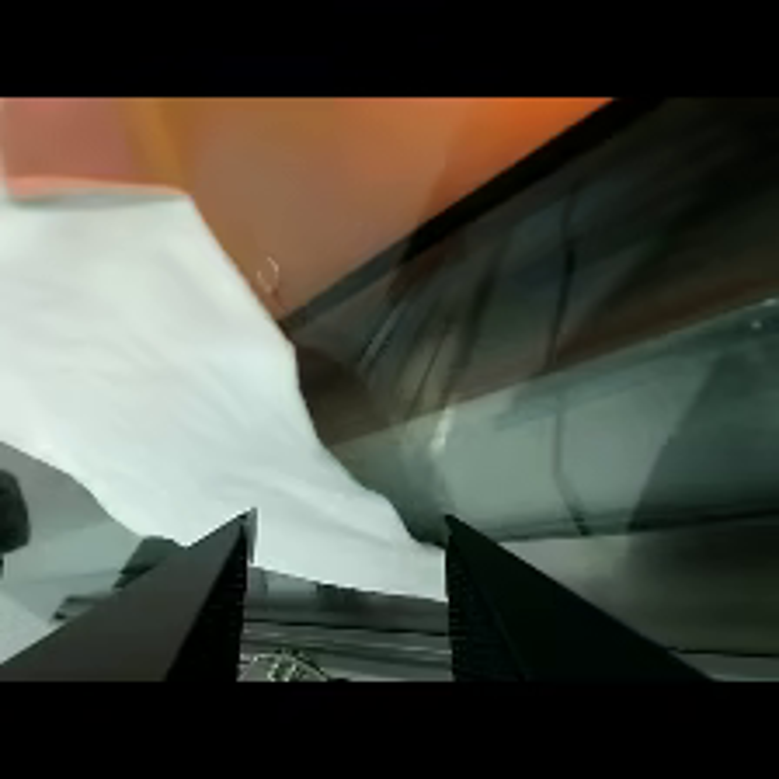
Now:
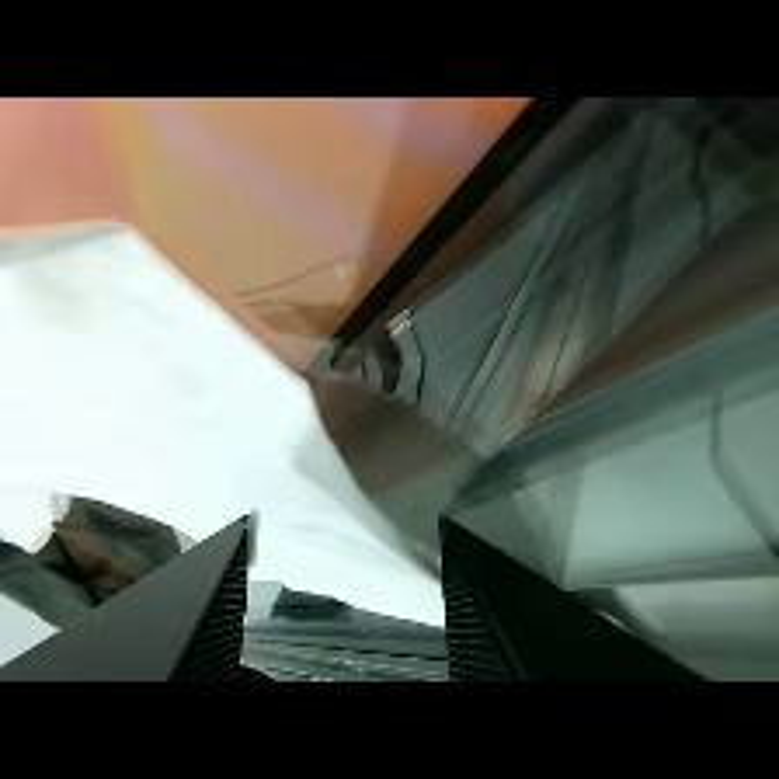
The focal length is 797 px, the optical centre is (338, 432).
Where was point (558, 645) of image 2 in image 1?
on the gripper
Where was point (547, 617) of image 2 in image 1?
on the gripper
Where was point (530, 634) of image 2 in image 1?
on the gripper
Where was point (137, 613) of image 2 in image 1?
on the gripper
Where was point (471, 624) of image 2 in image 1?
on the gripper
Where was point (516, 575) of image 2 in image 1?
on the gripper
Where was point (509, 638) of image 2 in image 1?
on the gripper
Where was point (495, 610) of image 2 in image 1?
on the gripper
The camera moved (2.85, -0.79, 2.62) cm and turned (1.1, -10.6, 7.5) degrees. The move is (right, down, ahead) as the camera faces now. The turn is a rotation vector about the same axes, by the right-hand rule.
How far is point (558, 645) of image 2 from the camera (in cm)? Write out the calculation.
In image 1: it moves with the camera, so can't triangulate
Estimated depth ≈ 13.1 cm
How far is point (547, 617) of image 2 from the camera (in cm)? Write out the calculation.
In image 1: it moves with the camera, so can't triangulate
Estimated depth ≈ 14.1 cm
